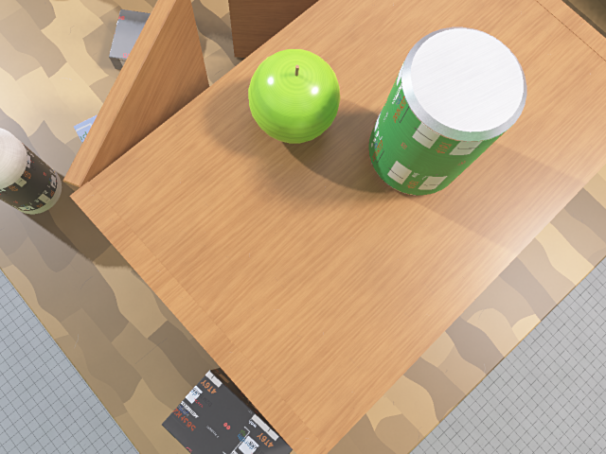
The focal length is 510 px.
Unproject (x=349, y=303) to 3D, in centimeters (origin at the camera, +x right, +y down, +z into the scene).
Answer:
(3.4, 5.5, 37.2)

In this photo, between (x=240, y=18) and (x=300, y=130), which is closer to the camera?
(x=300, y=130)

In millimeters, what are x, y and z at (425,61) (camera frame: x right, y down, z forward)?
(71, -96, 299)

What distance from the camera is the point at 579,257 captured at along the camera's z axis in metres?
0.66

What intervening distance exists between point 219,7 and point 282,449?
22.77 inches

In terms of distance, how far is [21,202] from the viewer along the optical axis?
0.58 meters

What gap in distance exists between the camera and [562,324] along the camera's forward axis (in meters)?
1.39

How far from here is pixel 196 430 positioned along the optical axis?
438 mm

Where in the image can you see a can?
[446,109]

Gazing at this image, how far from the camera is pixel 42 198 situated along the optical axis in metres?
0.60

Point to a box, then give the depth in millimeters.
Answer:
[222,421], 441 millimeters

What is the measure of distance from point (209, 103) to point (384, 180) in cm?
14.9

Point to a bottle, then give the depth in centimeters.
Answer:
(4, 167), 51.9 centimeters

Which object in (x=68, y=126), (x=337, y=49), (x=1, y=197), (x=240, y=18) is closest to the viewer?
(x=337, y=49)

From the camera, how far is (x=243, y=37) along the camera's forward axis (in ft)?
2.14

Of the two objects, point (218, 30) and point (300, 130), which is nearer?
point (300, 130)

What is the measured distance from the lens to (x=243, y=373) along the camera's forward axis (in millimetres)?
355

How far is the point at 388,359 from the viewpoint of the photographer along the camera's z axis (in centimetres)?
36.4

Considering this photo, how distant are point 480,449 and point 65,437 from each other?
1.02m

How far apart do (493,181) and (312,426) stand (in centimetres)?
22.8
